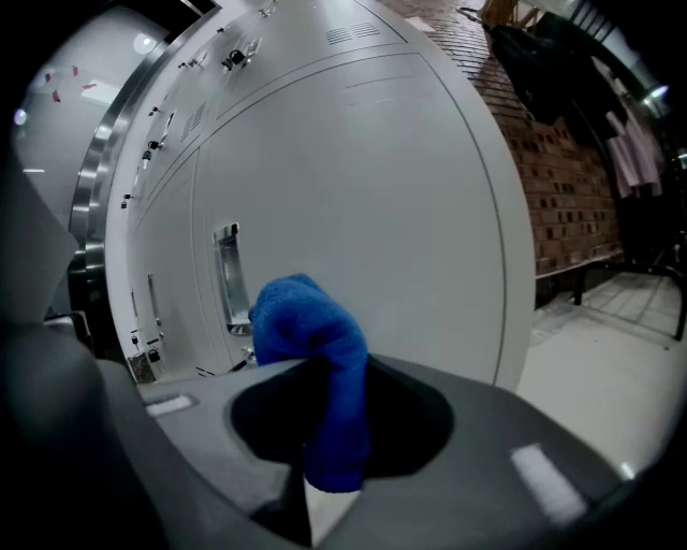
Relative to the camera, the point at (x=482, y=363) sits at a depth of 3.6 in.
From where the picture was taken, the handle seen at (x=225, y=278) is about 5.5 in away.
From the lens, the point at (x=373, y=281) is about 4.2 in away.
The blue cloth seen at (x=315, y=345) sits 3.6 in from the camera.
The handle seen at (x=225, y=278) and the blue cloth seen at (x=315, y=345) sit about 4.7 in from each other.
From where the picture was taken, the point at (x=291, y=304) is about 3.6 in away.
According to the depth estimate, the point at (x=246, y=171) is 4.9 in from the camera.
